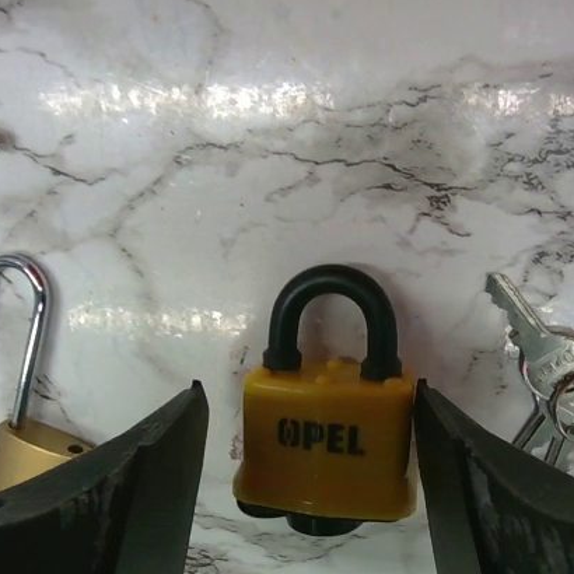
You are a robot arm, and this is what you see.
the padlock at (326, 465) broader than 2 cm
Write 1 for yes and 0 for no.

1

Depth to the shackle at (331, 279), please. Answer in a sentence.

The z-distance from the camera to the shackle at (331, 279) is 14.3 cm.

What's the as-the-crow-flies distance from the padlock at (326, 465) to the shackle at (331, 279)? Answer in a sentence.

The vector from the padlock at (326, 465) to the shackle at (331, 279) has a length of 4.8 cm.

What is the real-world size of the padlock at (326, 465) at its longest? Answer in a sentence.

Lengthwise, the padlock at (326, 465) comes in at around 7.5 cm.

